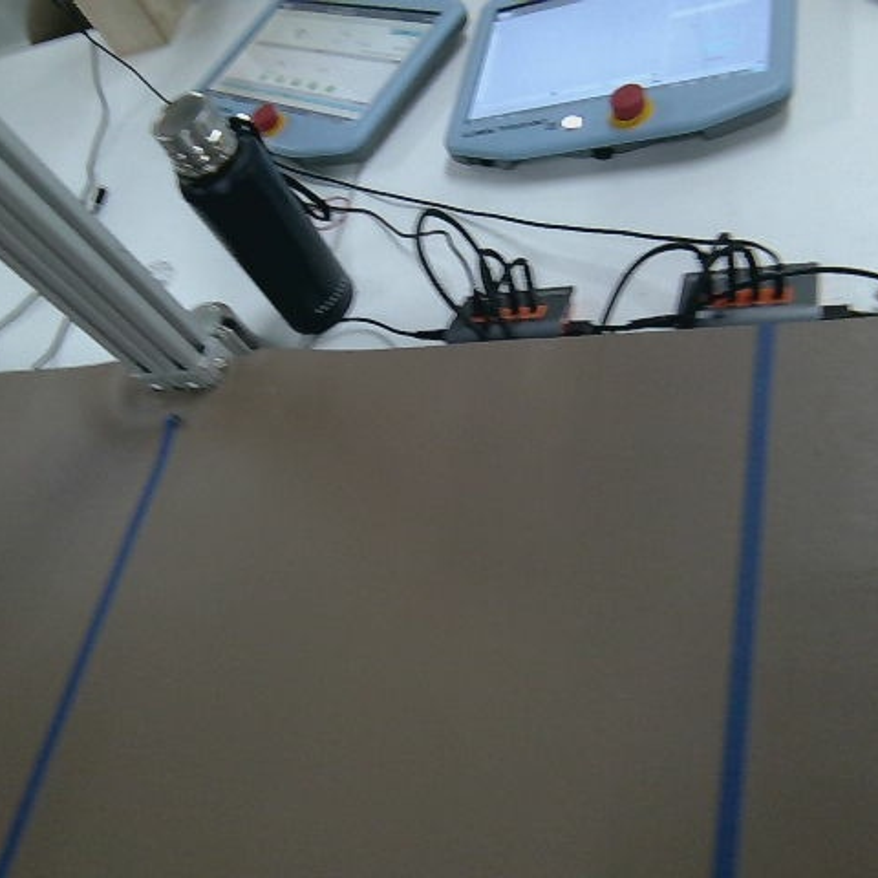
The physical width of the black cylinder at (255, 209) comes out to 6.3 centimetres.
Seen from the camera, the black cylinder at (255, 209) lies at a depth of 57.2 centimetres.
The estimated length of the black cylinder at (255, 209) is 19.0 centimetres.
